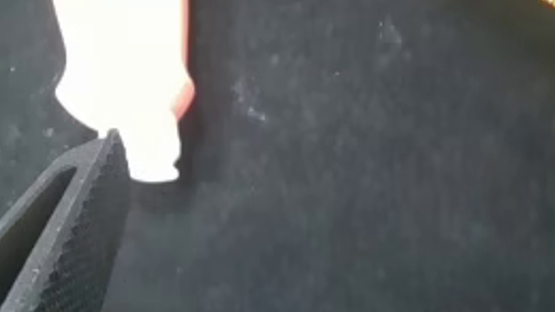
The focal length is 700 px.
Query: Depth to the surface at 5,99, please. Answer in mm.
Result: 302 mm.
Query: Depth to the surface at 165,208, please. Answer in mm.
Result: 266 mm.
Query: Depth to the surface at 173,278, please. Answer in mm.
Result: 254 mm.
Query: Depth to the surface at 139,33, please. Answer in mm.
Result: 265 mm.
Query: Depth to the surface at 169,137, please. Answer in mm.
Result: 255 mm.
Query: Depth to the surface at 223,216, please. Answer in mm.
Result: 259 mm.
